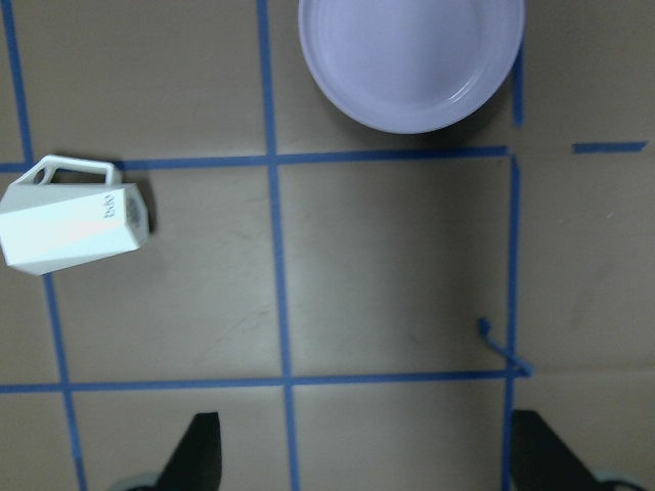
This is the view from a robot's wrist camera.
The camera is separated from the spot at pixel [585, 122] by 18.1 in.
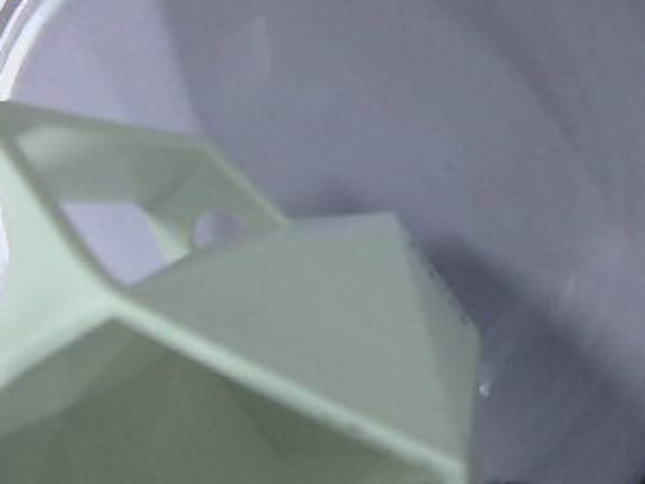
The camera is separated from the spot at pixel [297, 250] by 7.2 in.
